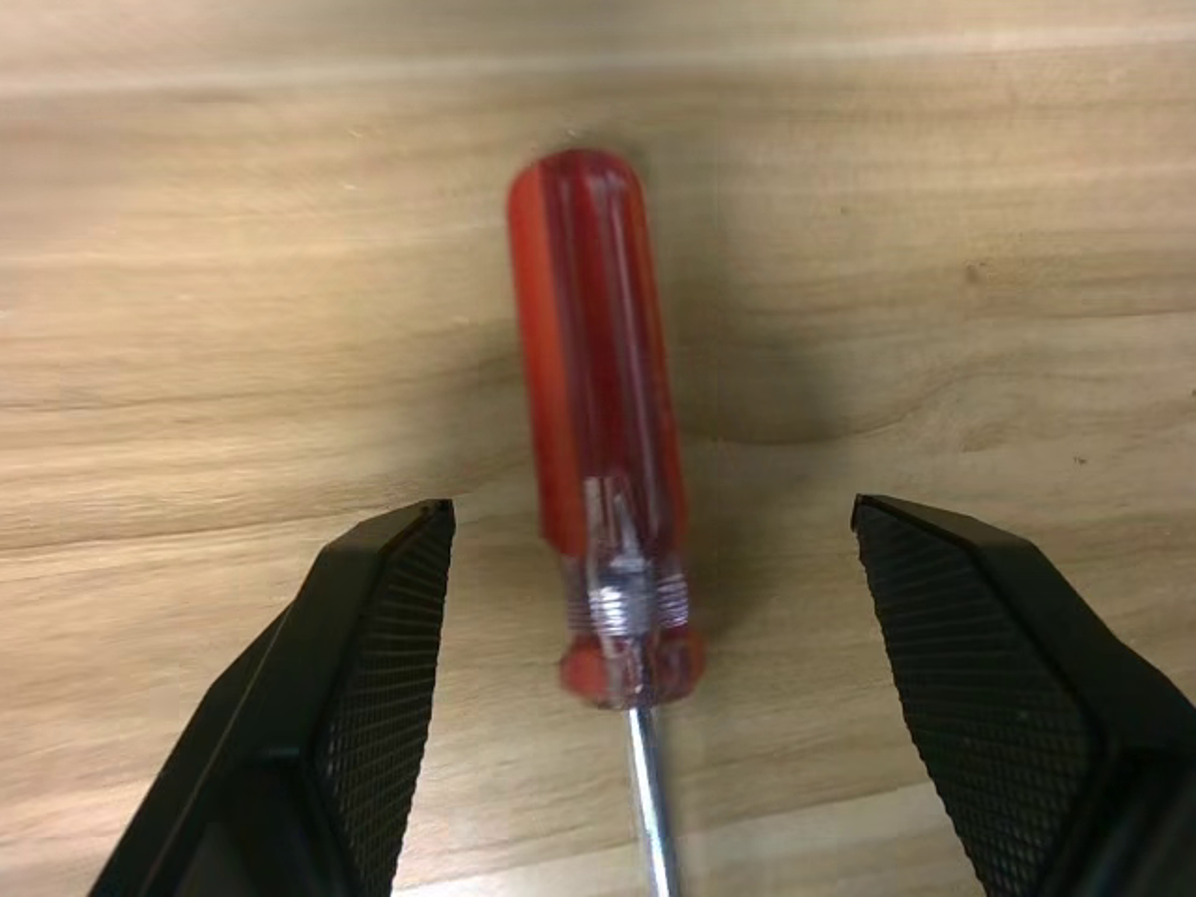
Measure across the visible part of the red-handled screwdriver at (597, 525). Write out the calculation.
Real size ~ 2.2 cm
Opposite edges: (542, 532), (684, 515)
Size in the image = sqrt((684 - 542)**2 + (532 - 515)**2) = 143 px
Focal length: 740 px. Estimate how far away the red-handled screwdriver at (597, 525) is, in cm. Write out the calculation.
Distance from the camera = focal length * real size / size in the image = 740 * 2.2 / 143 = 11.4 cm
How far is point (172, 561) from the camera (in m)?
0.122
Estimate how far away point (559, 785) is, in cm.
12.3
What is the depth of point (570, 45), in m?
0.140
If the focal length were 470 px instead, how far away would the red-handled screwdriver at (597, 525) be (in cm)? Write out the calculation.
Distance from the camera = focal length * real size / size in the image = 470 * 2.2 / 143 = 7.2 cm
